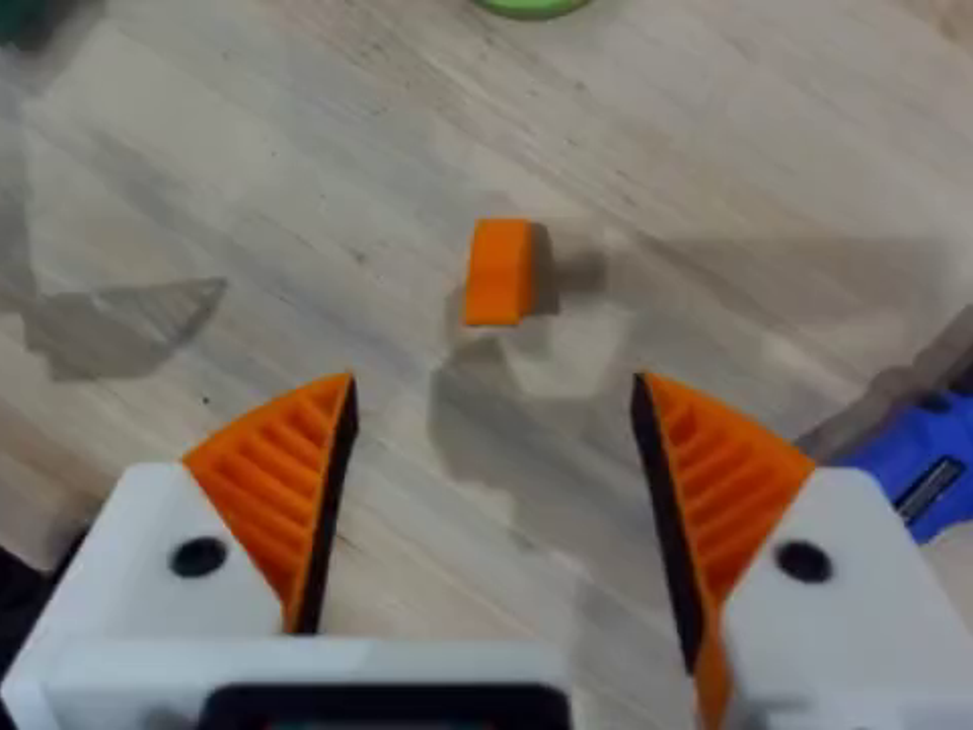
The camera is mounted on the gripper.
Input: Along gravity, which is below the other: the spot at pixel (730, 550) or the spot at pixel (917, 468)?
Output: spot at pixel (917, 468)
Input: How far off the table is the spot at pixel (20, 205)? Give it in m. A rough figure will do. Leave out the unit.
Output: 0.00
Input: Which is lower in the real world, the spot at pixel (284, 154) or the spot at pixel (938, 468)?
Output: spot at pixel (284, 154)
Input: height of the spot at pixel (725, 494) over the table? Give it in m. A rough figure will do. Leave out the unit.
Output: 0.20
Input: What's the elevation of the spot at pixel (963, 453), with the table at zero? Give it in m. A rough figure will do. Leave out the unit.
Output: 0.04
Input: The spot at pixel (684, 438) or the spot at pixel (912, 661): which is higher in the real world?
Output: spot at pixel (912, 661)
